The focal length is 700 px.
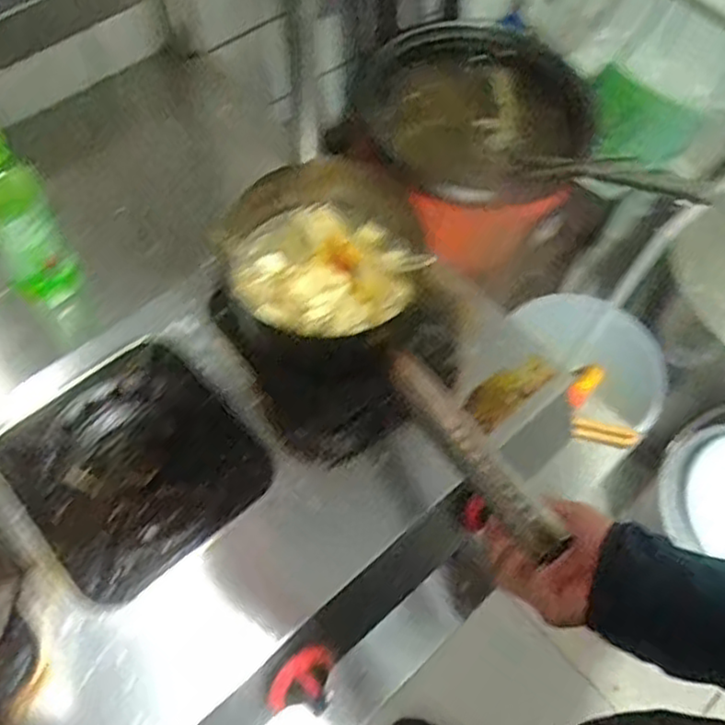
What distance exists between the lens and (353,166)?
3.693ft

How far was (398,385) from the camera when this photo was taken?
0.51 metres

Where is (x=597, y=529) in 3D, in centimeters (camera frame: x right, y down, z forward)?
(18.0, 12.8, 53.9)

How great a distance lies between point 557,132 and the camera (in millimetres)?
1064

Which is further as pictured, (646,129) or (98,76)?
(646,129)

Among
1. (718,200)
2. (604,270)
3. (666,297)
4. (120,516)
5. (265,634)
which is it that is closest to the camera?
(120,516)

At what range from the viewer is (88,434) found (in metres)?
0.58

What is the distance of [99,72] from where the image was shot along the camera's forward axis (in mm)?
893

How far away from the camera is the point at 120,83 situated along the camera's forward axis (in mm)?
940

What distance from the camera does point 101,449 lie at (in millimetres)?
572

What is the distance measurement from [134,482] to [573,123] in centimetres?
81.8

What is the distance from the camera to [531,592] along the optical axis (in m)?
0.55

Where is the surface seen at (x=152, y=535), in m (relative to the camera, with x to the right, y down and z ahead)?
(-0.163, 0.135, 0.546)

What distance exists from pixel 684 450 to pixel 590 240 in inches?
20.38

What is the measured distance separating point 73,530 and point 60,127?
64.4cm

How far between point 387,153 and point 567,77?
0.28 m

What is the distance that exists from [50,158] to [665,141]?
3.558ft

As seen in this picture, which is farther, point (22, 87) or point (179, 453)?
point (22, 87)

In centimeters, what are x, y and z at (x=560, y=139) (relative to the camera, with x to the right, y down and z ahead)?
(30.2, -34.0, 107.4)

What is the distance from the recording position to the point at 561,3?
1343 mm

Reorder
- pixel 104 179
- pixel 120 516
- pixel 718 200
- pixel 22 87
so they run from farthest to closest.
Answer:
pixel 718 200, pixel 104 179, pixel 22 87, pixel 120 516

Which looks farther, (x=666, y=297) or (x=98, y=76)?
(x=666, y=297)

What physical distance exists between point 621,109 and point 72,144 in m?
0.98
